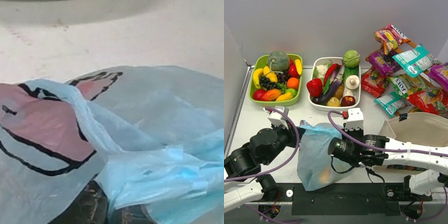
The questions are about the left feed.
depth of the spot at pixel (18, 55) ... 44.4 cm.
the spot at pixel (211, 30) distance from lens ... 53.7 cm.
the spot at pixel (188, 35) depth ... 52.2 cm.
